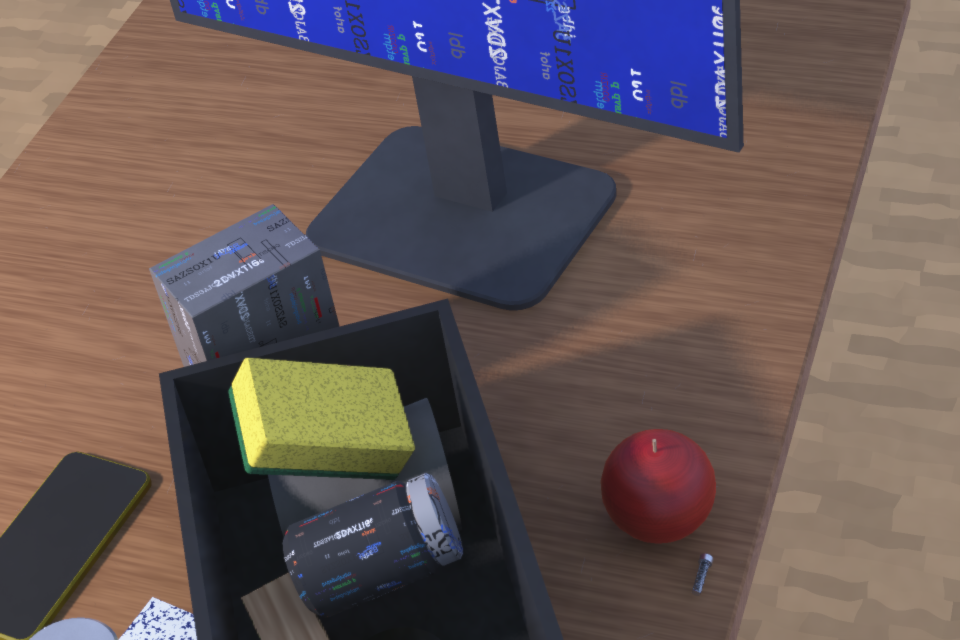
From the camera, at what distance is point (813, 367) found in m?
2.354

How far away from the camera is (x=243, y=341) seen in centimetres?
115.6

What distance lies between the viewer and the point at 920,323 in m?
2.388

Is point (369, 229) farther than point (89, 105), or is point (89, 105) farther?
point (89, 105)

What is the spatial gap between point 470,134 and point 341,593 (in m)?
0.449

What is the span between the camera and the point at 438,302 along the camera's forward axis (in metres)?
1.154

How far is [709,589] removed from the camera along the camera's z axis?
3.620ft

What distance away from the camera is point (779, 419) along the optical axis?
3.937 feet

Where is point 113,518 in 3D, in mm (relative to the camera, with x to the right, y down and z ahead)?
(-258, 140, 1202)

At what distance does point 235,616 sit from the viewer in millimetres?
1133

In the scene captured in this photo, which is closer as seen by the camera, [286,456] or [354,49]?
[286,456]

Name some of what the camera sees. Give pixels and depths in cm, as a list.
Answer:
- bolt [702,573]: 110.5 cm
- monitor [464,182]: 137.9 cm

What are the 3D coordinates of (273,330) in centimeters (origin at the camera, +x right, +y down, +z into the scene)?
(-14.1, 0.7, 116.7)

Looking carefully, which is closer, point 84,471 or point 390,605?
point 390,605

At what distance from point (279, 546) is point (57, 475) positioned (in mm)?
187

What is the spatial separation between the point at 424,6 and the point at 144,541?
1.428 feet

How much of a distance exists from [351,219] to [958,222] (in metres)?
1.389

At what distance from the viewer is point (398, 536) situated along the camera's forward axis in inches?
39.75
